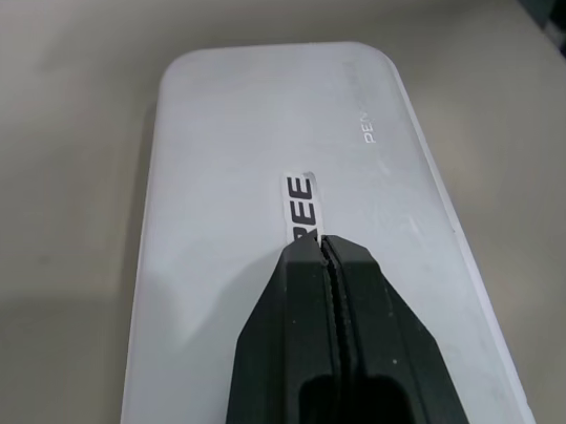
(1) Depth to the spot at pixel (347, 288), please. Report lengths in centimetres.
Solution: Close to 7.0 centimetres.
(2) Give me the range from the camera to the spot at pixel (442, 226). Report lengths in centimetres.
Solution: I'd estimate 10.9 centimetres.
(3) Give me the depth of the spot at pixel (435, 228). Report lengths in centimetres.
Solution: Depth: 10.9 centimetres.
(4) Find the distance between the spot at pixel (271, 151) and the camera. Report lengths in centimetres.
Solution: Maybe 12.4 centimetres.
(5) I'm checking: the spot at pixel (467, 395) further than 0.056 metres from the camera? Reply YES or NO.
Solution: YES
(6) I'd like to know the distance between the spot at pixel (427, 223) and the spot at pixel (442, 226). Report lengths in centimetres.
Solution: Around 0.4 centimetres, point to point.
